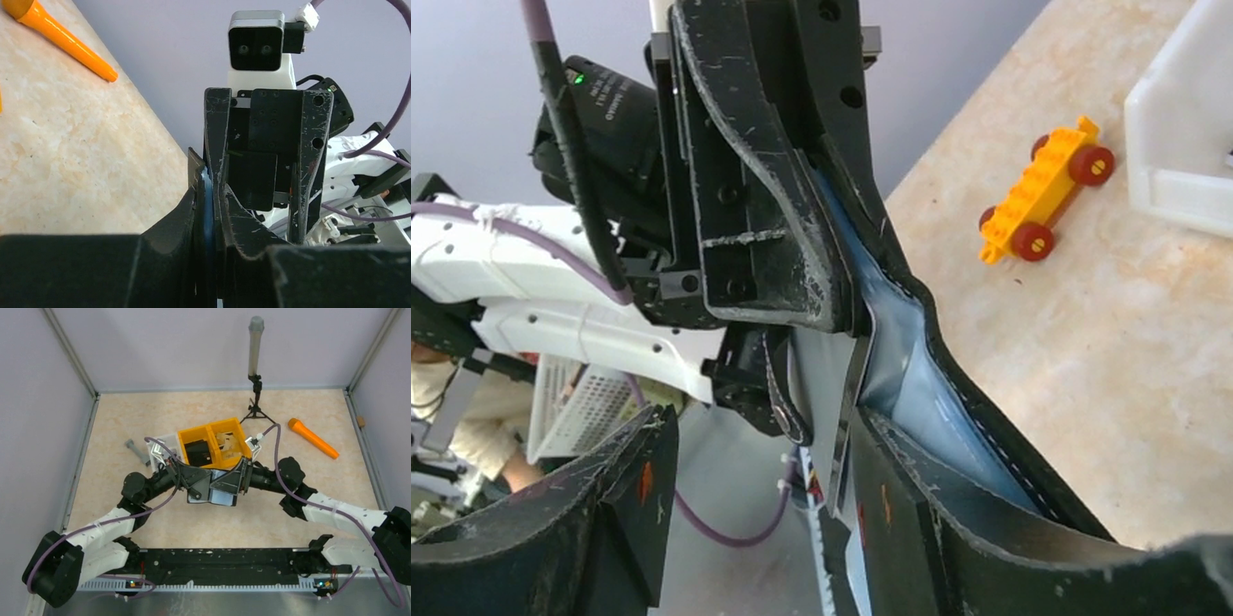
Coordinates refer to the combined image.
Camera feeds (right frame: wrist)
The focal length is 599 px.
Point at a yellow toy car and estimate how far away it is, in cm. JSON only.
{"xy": [1038, 193], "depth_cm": 42.4}
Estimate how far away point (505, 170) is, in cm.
68.0
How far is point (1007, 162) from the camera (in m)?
0.52
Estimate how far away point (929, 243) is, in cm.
56.4
